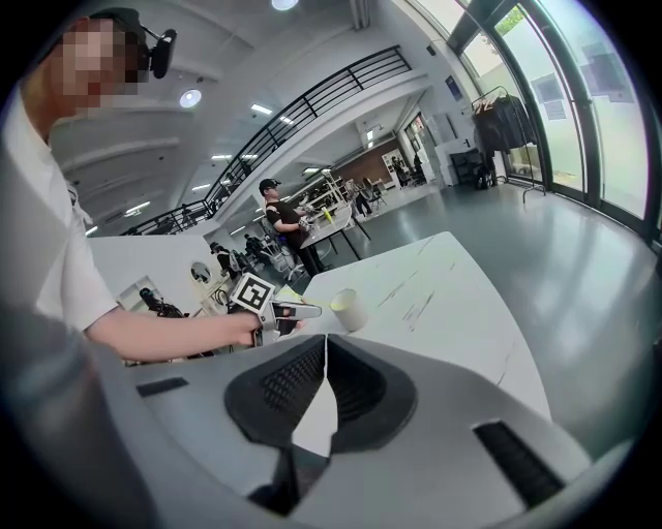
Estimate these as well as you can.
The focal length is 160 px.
(1) Between the point at <348, 242> and the cup at pixel <345, 308>, what's closest to the camera?
Solution: cup at pixel <345, 308>
(2) The point at <368, 275> is how far from the camera, in inches? Digits only.
Solution: 24.6
(3) How far is the point at <345, 258> beyond the point at <360, 305> as seen from the camera, in inches? Digits only.
Solution: 92.7
(4) Kindly provide the distance between the cup at pixel <345, 308> and the point at <360, 305>. [inches] Digits only.
Solution: 1.8
(5) Let me know the depth of the point at <432, 137>. [inches] Digits only.
Solution: 109.6
(6) Distance from the point at <345, 258> to the point at <373, 259>, in inches? Digits only.
Solution: 81.3
(7) From where this photo was taken, how far away is the point at <373, 259>, in inches? Digits only.
Solution: 27.6
